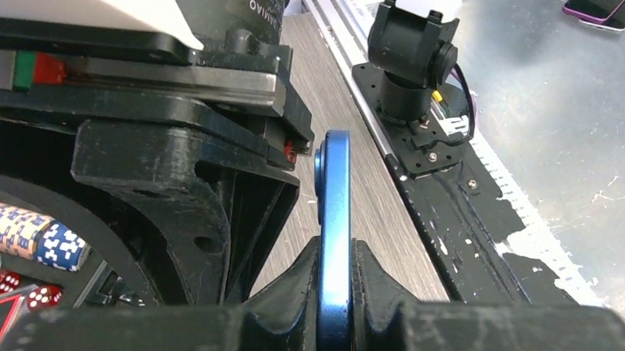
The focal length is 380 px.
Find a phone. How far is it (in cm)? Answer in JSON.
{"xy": [595, 3], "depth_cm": 63.6}
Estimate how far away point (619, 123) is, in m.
0.507
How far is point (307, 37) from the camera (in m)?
0.585
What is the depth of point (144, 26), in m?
0.067
